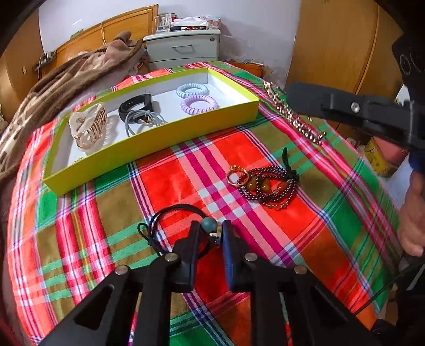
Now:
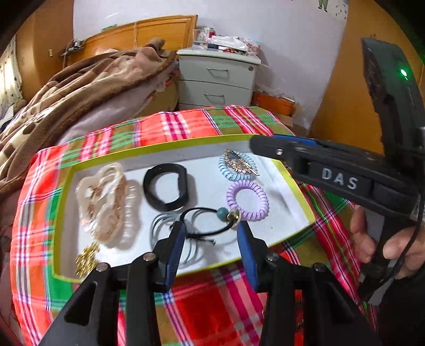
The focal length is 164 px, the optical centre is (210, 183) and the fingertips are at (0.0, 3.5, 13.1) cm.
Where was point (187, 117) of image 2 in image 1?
[153, 74]
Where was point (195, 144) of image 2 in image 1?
[157, 81]
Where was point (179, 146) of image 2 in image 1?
[145, 84]
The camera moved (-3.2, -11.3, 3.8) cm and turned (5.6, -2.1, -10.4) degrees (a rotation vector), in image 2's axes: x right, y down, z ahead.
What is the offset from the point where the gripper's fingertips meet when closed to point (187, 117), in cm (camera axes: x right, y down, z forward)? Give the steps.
Same point in image 1: (153, 74)
Lens distortion: too large to triangulate
Depth ~ 28.5 cm
Right of the camera ~ -4.1 cm
Down from the camera ~ -12.3 cm
From the fingertips = (right, down, depth) - fingertips = (-4.1, -12.3, 28.5) - (0.0, 3.5, 13.1) = (-4.1, -15.8, 15.4) cm
Would the fingertips close on that exact spot? no
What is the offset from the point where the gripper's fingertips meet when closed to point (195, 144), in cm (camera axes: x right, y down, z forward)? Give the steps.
Same point in image 1: (157, 81)
Lens distortion: too large to triangulate
Depth ~ 21.3 cm
Right of the camera = (x - centre x) * depth / focal length = (195 - 210) * 21.3 / 164 = -1.9 cm
Down from the camera = (y - centre y) * depth / focal length = (144 - 183) * 21.3 / 164 = -5.1 cm
From the fingertips = (right, down, depth) - fingertips = (-1.9, -5.1, 21.3) - (0.0, 3.5, 13.1) = (-1.9, -8.6, 8.2) cm
Would the fingertips close on that exact spot? no
